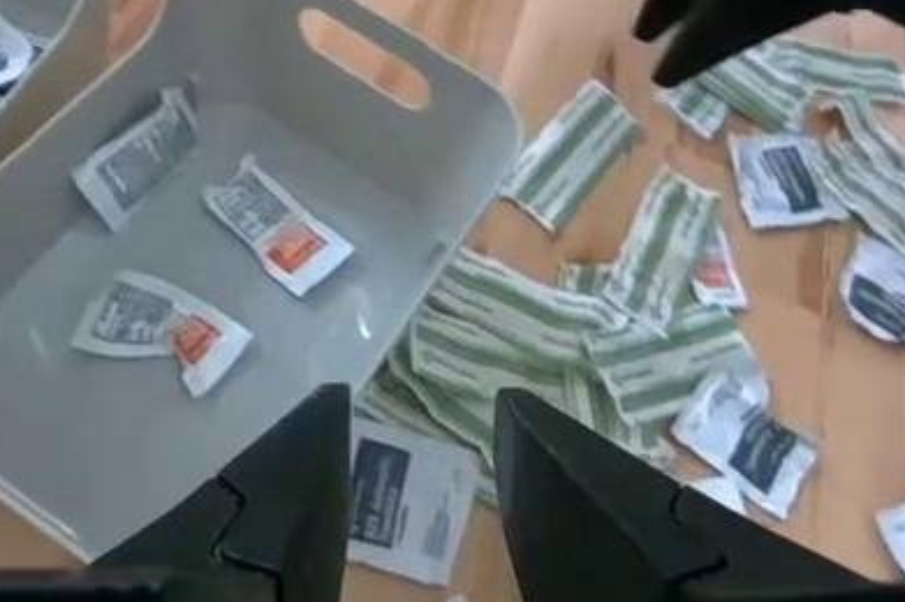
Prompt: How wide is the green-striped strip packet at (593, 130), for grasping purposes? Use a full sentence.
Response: The width across the green-striped strip packet at (593, 130) works out to 3.6 centimetres.

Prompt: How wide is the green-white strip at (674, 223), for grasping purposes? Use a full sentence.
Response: The width across the green-white strip at (674, 223) works out to 3.4 centimetres.

